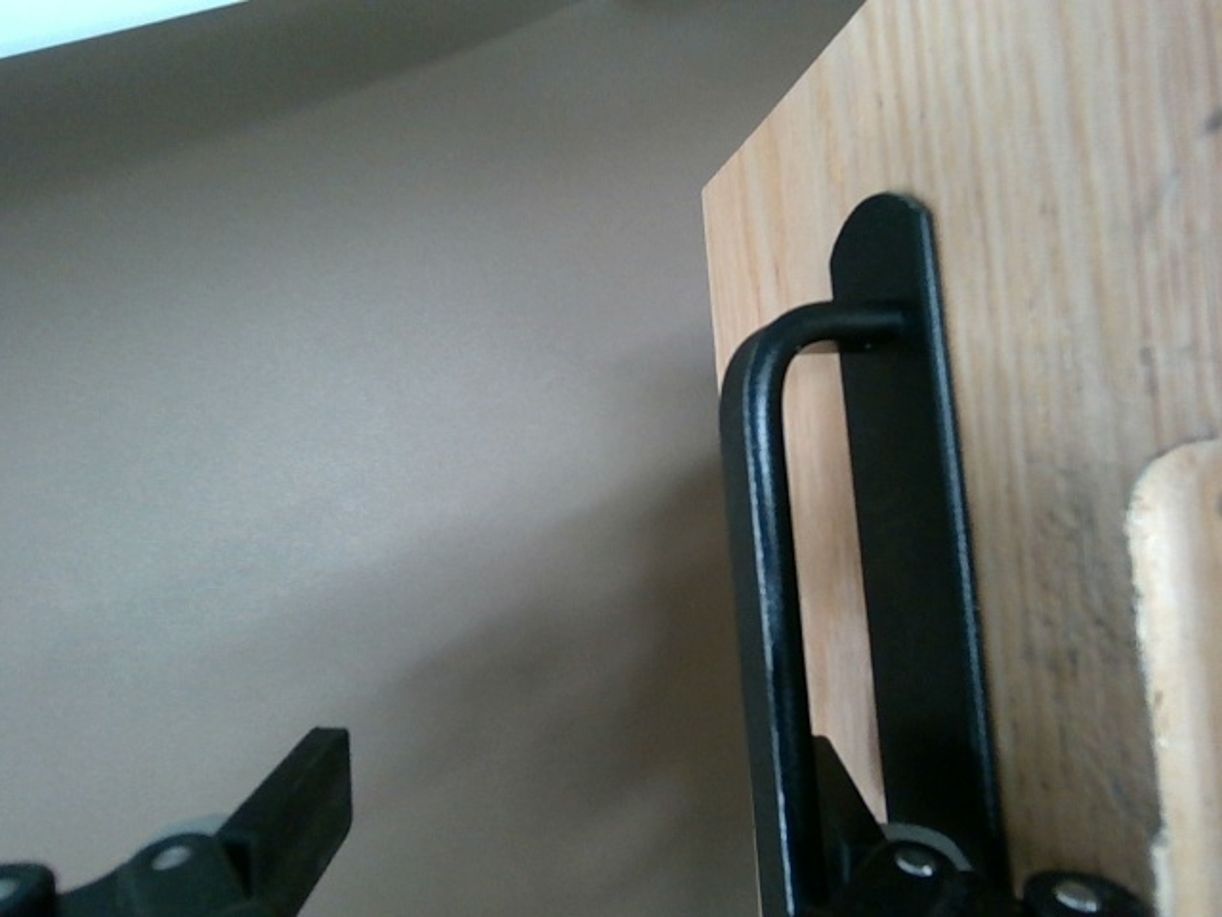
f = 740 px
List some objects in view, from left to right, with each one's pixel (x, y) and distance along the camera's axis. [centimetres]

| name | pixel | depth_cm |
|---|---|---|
| black metal door handle | [883, 318] | 13.2 |
| wooden door | [1066, 157] | 10.4 |

